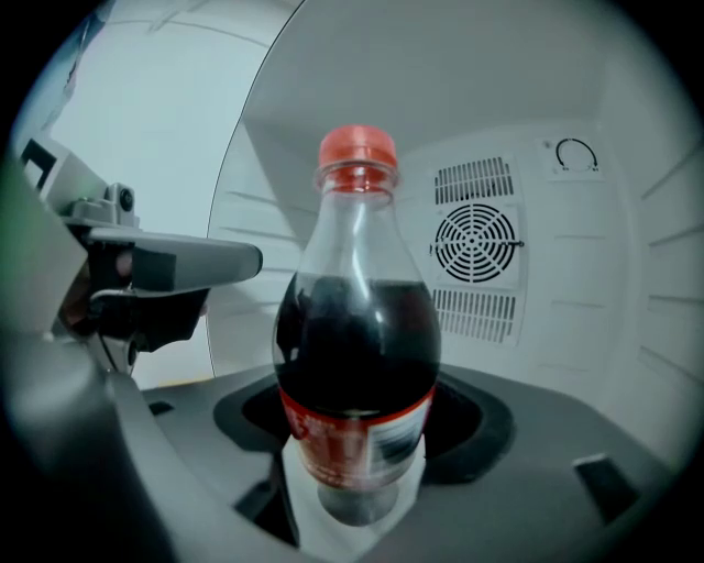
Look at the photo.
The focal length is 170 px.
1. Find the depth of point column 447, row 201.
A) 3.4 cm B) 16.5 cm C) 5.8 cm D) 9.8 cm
B
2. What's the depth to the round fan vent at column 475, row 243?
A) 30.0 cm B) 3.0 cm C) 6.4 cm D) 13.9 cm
D
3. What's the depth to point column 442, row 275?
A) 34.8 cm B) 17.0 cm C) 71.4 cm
B
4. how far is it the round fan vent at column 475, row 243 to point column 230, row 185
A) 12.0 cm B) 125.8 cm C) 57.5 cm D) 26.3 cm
D
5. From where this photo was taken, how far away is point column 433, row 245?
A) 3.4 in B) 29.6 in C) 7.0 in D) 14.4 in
C
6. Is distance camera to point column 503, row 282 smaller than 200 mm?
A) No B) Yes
B
